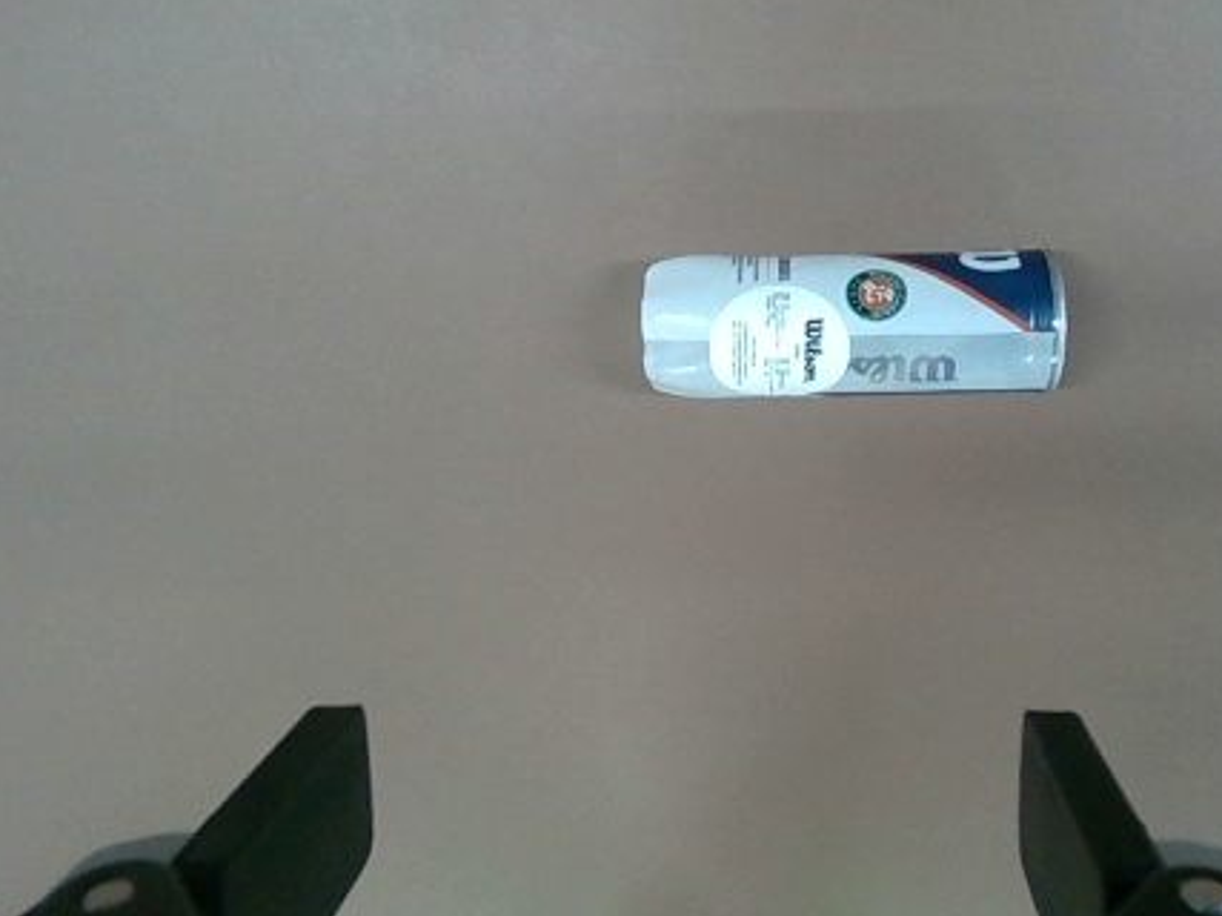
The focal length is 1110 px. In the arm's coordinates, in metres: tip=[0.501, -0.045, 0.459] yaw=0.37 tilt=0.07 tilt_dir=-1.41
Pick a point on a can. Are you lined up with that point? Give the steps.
Can: pixel (834, 322)
Where the gripper would land: (754, 357)
Gap right in the image ≈ 0.040 m
Gap up in the image ≈ 0.018 m
Image right, in the arm's axes = (cos(yaw), sin(yaw)) = (cos(0.37), sin(0.37)) = (0.932, 0.362)
Image up, in the arm's axes = (-sin(yaw), cos(yaw)) = (-0.362, 0.932)
Move = gap right × image right + gap up × image up = 0.040 × (0.932, 0.362) + 0.018 × (-0.362, 0.932) = (0.031, 0.031) m
New position = tip + move = (0.501, -0.045) + (0.031, 0.031) = (0.532, -0.014) m
Distance to move = √(0.031² + 0.031²) = 0.044 m
Lined up (within 0.02 m)? 0.044 ≥ 0.02, so no
